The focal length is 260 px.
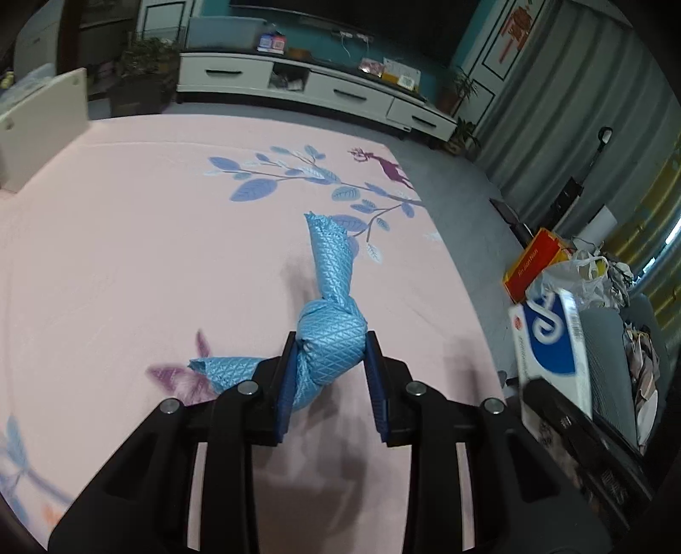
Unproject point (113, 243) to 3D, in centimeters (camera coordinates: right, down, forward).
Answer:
(-18.2, -2.6, 16.1)

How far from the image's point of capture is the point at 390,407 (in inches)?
2.71

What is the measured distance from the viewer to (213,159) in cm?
26.2

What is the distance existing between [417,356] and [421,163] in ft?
5.52

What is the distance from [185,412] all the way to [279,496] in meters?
0.10

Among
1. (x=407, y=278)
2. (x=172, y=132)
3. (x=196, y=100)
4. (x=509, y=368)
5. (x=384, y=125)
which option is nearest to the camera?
(x=407, y=278)

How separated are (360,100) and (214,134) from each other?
1.56 m

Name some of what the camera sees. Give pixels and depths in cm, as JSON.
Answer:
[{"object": "pink floral tablecloth", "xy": [127, 255], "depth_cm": 16.0}, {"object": "knotted blue cloth", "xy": [330, 333], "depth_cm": 10.3}]

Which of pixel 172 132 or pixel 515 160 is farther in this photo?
pixel 515 160

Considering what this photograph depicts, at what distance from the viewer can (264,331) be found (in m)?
0.17

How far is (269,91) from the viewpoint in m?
1.32

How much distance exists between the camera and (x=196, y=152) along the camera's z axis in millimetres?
263

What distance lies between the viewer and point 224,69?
44.11 inches

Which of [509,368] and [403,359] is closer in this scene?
[403,359]

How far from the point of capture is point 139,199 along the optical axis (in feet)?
0.64

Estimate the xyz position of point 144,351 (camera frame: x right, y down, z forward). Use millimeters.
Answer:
(-117, 49, 129)

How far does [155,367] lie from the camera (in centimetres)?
12.6

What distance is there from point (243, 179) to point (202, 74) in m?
1.57
